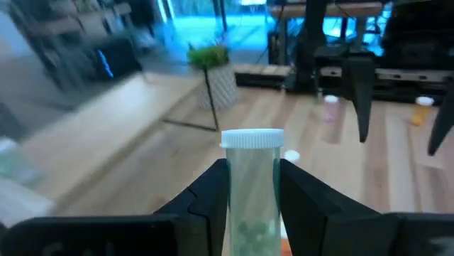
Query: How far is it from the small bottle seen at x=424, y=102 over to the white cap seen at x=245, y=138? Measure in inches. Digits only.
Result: 24.6
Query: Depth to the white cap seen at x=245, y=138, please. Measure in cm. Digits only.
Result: 9.2
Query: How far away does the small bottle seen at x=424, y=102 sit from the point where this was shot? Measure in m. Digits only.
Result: 0.525
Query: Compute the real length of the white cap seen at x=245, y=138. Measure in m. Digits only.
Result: 0.025
